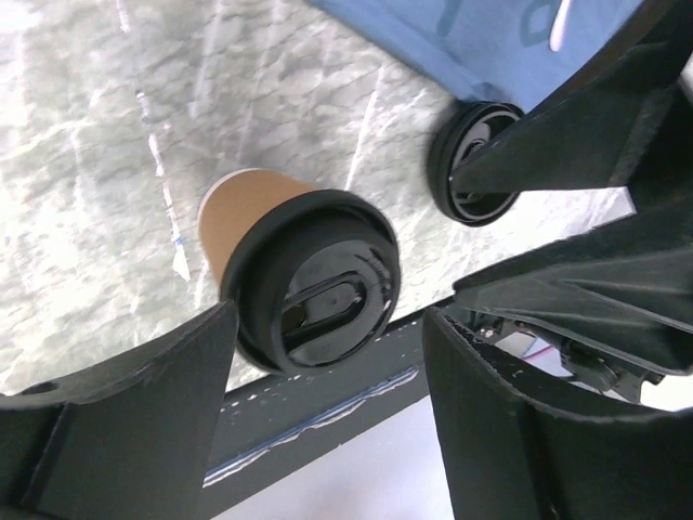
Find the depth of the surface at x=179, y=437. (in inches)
Around 3.9 inches.
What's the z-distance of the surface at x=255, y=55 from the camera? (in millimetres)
Around 219 millimetres.
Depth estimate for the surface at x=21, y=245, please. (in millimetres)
Around 201 millimetres.
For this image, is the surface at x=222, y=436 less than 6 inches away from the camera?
No.
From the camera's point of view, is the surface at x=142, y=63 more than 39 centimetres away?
No.
